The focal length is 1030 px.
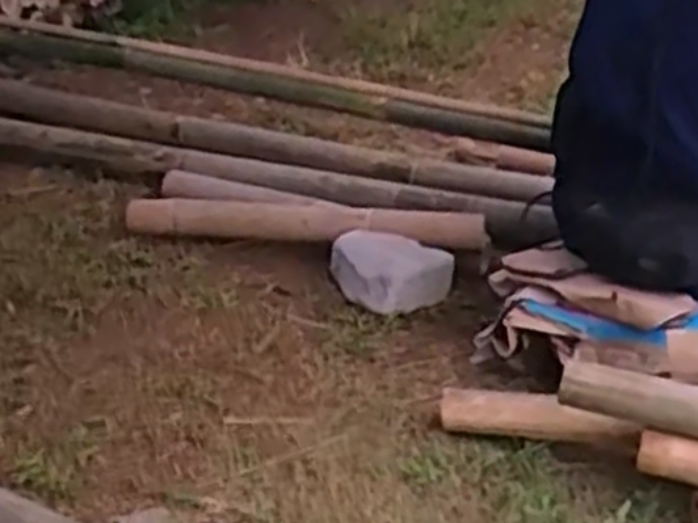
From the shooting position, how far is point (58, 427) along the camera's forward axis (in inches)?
56.22

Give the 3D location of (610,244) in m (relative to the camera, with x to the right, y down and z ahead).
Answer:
(0.374, -0.024, 1.490)

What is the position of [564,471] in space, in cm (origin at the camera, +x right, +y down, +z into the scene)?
(28.8, 28.0, 138.7)

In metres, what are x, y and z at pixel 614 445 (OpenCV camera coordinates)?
(0.356, 0.247, 1.398)

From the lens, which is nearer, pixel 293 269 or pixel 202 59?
pixel 293 269

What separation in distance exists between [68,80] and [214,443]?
4.805 ft

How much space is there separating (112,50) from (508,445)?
1396 mm

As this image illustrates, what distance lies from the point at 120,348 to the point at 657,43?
3.048 feet

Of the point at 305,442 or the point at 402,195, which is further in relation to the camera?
the point at 402,195

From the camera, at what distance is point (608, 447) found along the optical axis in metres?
1.41

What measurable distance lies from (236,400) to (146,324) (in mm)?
228

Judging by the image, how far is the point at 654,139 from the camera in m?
1.44

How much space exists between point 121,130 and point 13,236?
0.64 metres

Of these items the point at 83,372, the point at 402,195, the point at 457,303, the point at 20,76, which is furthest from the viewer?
the point at 20,76

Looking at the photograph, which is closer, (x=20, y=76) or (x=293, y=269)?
(x=293, y=269)

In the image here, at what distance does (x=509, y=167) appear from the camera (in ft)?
7.68

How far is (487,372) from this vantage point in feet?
5.35

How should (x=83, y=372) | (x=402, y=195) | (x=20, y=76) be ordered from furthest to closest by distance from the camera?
(x=20, y=76) → (x=402, y=195) → (x=83, y=372)

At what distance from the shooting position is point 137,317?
1710mm

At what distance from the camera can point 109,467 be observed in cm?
135.5

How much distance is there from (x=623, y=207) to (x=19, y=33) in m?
1.63

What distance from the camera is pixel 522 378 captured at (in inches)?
63.57

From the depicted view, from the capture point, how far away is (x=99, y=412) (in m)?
1.50
